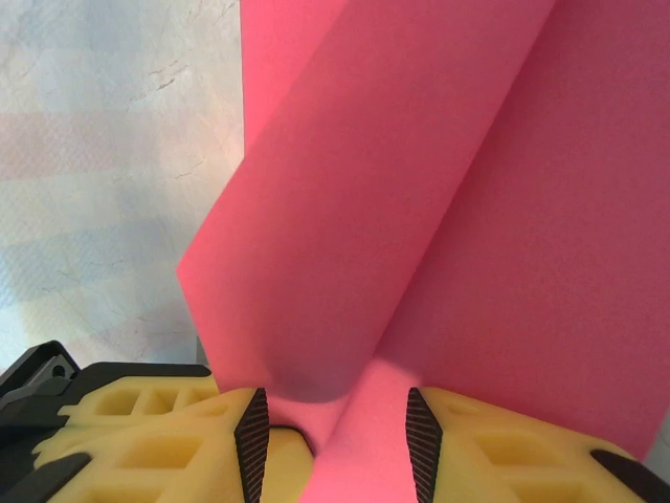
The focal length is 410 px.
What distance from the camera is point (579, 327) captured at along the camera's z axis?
2.72 inches

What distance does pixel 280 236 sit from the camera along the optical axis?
0.09m

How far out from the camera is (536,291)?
0.235 ft

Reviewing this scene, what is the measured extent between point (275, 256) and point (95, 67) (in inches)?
4.59

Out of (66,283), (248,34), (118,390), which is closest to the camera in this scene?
(248,34)

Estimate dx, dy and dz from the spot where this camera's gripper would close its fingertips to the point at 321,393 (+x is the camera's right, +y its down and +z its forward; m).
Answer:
(-0.003, -0.001, 0.007)

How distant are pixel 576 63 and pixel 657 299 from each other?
0.124 feet

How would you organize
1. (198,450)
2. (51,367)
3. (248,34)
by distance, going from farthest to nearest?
(51,367) → (248,34) → (198,450)

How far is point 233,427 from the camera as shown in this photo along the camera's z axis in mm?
70

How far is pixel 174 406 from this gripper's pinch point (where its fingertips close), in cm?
5.4

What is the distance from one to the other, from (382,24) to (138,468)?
0.08 metres

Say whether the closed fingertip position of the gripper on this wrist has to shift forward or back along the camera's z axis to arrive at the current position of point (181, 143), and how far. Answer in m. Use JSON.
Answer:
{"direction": "forward", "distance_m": 0.033}

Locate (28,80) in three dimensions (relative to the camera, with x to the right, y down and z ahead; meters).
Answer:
(-0.137, -0.078, 0.185)

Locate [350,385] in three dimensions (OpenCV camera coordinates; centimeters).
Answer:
(0.5, 3.2, 9.9)

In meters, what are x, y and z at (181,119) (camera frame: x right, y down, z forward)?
(-0.045, -0.040, 0.123)

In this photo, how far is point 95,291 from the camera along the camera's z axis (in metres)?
0.20

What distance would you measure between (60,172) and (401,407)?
0.19 metres

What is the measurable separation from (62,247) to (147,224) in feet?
0.31

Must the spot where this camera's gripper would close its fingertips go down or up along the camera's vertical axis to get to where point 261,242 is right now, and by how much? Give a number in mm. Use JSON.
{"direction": "up", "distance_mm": 37}

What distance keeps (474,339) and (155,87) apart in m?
0.12

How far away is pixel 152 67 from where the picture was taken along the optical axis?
4.95 inches

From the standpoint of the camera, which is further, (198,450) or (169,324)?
(169,324)

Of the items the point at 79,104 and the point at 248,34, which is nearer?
the point at 248,34

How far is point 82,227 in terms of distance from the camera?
19.1 cm

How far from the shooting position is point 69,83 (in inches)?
6.36

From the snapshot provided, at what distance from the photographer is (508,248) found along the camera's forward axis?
0.07 m
